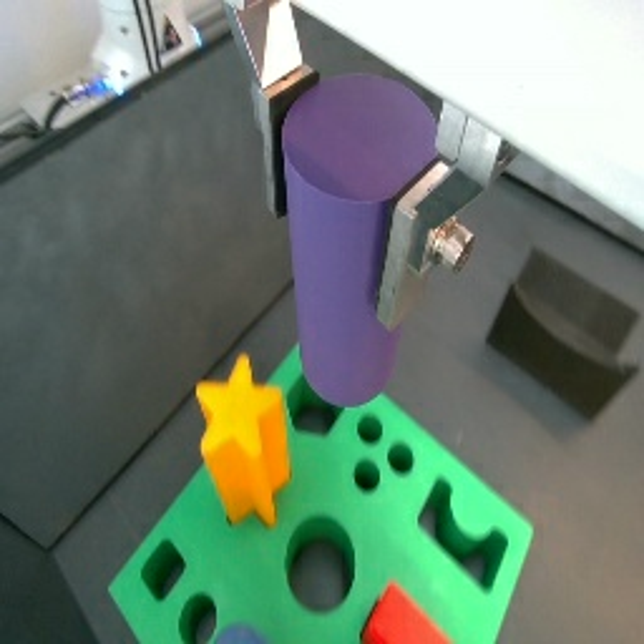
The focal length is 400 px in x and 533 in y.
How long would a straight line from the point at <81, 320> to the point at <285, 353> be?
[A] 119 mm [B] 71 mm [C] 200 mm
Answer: [C]
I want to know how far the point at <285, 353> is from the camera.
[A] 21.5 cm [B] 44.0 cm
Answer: [B]
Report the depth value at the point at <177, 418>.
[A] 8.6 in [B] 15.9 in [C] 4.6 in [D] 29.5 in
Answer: [B]
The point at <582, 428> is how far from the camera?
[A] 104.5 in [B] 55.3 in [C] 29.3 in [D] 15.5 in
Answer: [D]
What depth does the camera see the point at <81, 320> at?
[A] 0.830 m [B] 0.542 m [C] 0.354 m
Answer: [C]
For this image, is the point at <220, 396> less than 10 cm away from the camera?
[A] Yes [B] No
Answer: [B]
